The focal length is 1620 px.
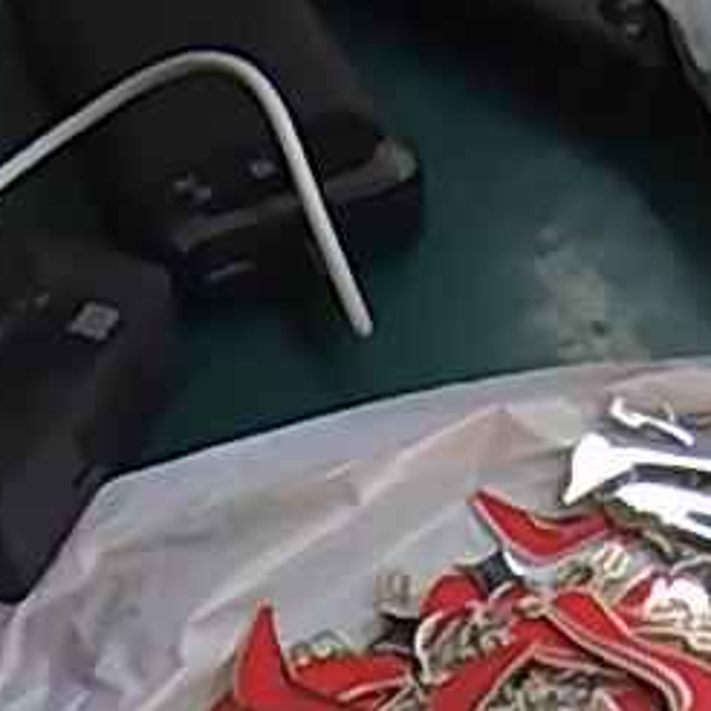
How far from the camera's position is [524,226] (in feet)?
1.75

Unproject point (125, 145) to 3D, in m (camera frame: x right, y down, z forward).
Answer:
(-0.056, -0.051, 0.400)

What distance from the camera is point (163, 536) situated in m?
0.36

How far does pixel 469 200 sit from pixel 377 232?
0.426ft

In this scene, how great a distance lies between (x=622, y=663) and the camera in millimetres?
321

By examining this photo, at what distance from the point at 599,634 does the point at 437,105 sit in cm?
24.2

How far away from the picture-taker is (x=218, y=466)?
14.51 inches

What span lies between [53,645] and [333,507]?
65mm

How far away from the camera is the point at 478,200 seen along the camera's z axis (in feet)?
1.75

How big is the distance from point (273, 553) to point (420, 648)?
1.41 inches

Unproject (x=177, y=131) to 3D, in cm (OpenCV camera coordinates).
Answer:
(-4.3, -5.4, 39.7)

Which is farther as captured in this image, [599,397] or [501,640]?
[599,397]

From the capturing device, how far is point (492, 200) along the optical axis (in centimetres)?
53.2

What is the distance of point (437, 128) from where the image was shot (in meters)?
0.53

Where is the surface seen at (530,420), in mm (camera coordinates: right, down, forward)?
(39, 15, 361)

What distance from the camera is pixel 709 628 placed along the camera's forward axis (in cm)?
32.5

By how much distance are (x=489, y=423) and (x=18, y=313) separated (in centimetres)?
10.6

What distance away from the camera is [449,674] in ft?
1.06

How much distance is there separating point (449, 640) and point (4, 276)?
12.3cm
